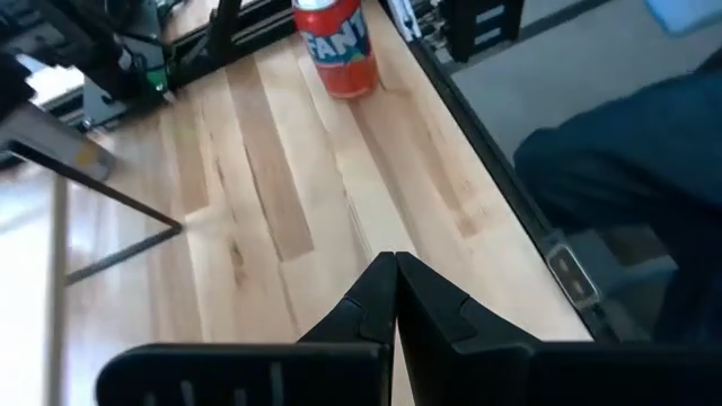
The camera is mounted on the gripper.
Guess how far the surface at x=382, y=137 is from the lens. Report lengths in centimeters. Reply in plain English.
The range from the camera to the surface at x=382, y=137 is 39.7 centimeters.

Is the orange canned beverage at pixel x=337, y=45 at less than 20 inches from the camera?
yes

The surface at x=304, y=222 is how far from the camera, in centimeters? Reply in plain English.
From the lens, the surface at x=304, y=222 is about 37.7 centimeters away.

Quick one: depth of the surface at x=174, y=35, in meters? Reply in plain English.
The surface at x=174, y=35 is at a depth of 0.544 meters.

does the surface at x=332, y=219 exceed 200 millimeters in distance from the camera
yes

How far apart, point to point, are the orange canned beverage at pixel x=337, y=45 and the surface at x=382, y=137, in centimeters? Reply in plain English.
The surface at x=382, y=137 lies at a distance from the orange canned beverage at pixel x=337, y=45 of about 10.3 centimeters.

